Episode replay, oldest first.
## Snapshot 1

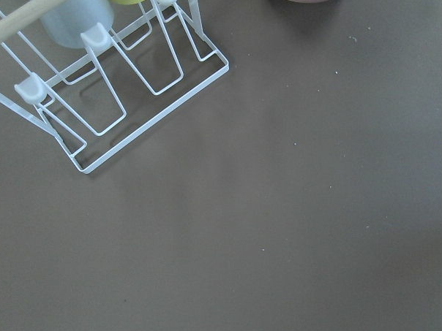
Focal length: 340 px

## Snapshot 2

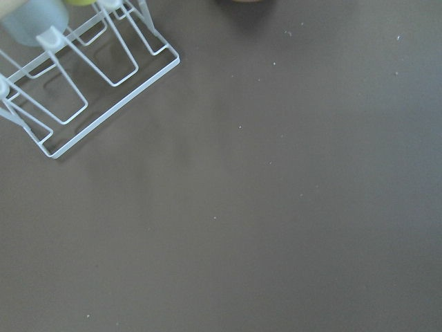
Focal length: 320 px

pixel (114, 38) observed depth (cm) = 47
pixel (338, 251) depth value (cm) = 42
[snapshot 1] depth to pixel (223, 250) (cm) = 39
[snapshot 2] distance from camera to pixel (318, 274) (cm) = 42
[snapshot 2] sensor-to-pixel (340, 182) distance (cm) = 44
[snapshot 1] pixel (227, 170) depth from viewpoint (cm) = 41
